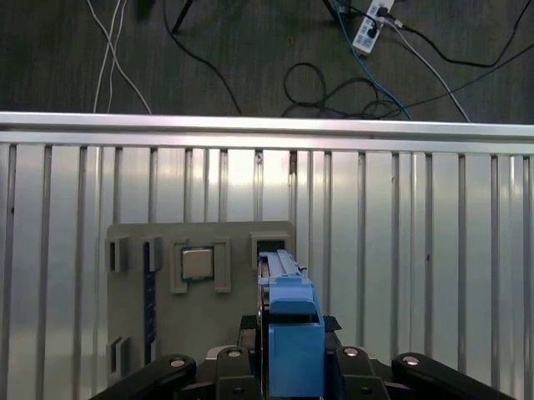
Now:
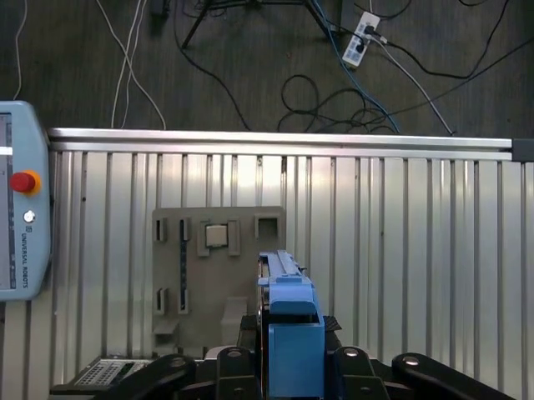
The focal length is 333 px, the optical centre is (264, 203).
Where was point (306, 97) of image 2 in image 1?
[312, 87]
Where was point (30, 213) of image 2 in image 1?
out of view
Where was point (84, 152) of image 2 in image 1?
[12, 145]
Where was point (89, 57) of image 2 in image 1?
[68, 43]
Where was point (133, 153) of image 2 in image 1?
[82, 147]
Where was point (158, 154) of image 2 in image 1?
[117, 148]
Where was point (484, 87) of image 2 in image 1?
[511, 77]
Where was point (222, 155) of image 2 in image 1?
[206, 149]
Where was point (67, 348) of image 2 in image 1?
out of view
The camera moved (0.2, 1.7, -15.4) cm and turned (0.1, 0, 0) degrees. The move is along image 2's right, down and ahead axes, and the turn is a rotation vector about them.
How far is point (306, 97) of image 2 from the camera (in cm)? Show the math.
In image 1: (312, 87)
Lens distortion: small
Without the rotation = (312, 87) rotated by (-0.1, 0, 0) degrees = (312, 88)
Parallax in y = 88 - 97 = -9 px, too small to triangulate
Estimated depth ≈ 139.5 cm
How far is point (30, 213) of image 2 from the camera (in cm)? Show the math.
In image 1: out of view, so can't triangulate
Estimated depth ≈ 48.2 cm
